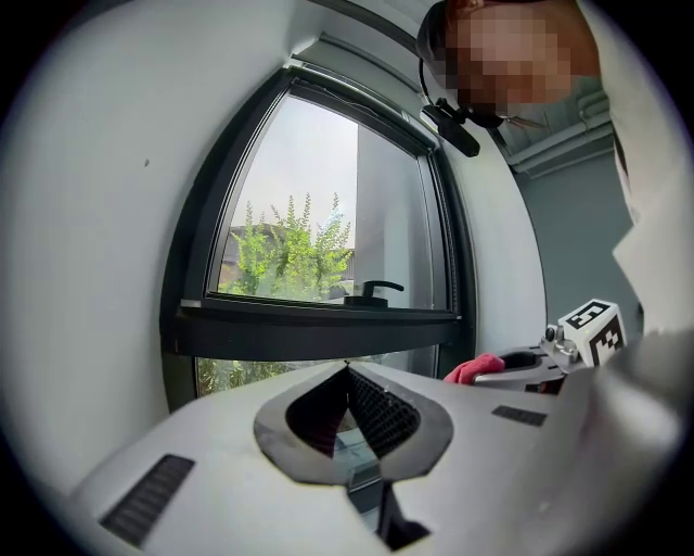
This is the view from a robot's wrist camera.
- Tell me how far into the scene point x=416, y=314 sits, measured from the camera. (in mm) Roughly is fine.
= 381
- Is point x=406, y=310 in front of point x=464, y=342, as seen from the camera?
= Yes
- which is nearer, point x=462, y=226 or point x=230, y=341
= point x=230, y=341
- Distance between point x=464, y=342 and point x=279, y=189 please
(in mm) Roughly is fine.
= 728
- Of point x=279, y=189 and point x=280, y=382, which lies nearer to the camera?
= point x=280, y=382
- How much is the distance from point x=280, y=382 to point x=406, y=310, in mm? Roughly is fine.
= 368
